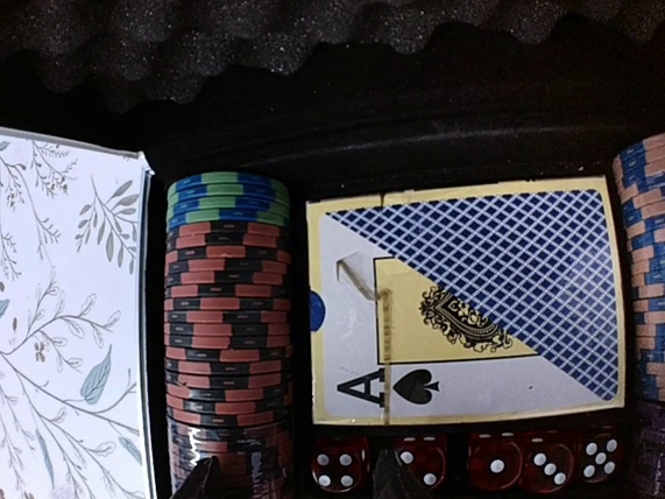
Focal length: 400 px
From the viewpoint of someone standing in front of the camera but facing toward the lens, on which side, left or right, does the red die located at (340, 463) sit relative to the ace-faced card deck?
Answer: right
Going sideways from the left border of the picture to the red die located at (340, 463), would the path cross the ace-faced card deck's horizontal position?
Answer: no
